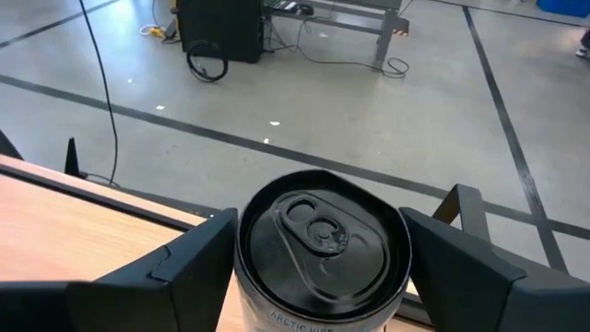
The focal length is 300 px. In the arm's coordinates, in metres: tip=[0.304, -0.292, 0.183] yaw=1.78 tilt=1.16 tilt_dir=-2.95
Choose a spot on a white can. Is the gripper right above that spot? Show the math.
White can: pixel (322, 230)
Spot straight below the gripper: (322, 218)
Offset right in the picture ≈ -0.002 m
Offset up in the picture ≈ -0.011 m
Picture right, in the arm's axes = (cos(yaw), sin(yaw)) = (cos(1.78), sin(1.78)) = (-0.208, 0.978)
Picture up, in the arm's axes = (-sin(yaw), cos(yaw)) = (-0.978, -0.208)
Move = offset right · picture right + offset up · picture up = -0.002 · (-0.208, 0.978) + (-0.011) · (-0.978, -0.208) = (0.011, 0.000) m
New position = tip + move = (0.304, -0.292) + (0.011, 0.000) = (0.315, -0.292) m
Distance to move = √(0.011² + 0.000²) = 0.011 m
Lined up (within 0.02 m)? 0.011 < 0.02, so yes
